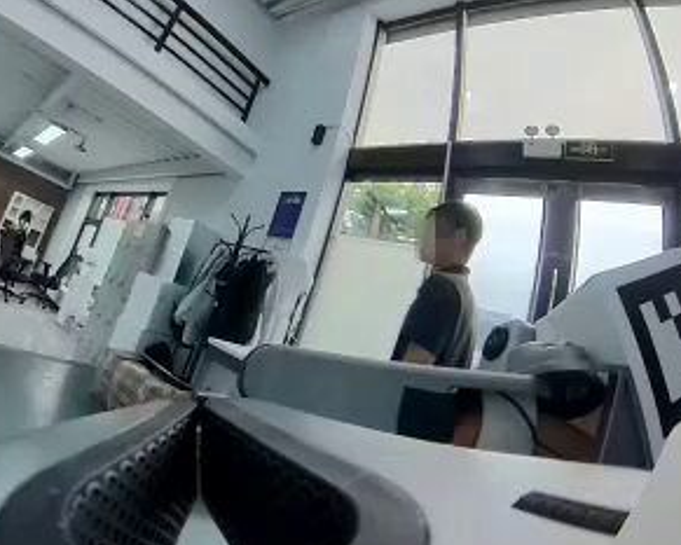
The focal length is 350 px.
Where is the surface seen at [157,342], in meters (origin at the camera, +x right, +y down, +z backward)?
(-1.716, 0.738, -3.112)

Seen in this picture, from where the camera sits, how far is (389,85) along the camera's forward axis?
3.643 metres

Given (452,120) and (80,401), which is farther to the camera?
(452,120)

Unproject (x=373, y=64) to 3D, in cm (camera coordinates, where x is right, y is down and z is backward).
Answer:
(49.3, -226.4, -370.1)

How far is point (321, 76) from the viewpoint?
3.660 m

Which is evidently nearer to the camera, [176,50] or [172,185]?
[176,50]

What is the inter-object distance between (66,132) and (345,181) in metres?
3.605

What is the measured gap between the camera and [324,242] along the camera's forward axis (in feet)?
10.957

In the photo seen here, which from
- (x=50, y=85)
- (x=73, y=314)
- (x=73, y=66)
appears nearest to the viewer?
(x=73, y=66)

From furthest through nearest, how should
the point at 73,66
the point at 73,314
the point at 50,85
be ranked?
the point at 73,314 > the point at 50,85 > the point at 73,66

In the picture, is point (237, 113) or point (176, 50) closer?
point (176, 50)

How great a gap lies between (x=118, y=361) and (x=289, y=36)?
443.4 cm

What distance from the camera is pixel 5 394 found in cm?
156.9

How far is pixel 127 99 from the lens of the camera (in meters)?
2.467

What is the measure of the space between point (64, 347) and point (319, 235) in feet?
10.668

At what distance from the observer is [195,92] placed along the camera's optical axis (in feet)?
9.558

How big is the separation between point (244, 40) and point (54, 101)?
2.502 meters

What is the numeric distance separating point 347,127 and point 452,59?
1.311 m

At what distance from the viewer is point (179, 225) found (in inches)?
138.36

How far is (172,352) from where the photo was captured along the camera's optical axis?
3248 mm

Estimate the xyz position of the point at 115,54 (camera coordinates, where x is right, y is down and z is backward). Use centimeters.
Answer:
(-175.2, -186.5, -219.4)

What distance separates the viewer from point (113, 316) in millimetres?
3412

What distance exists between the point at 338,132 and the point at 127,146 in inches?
122.98
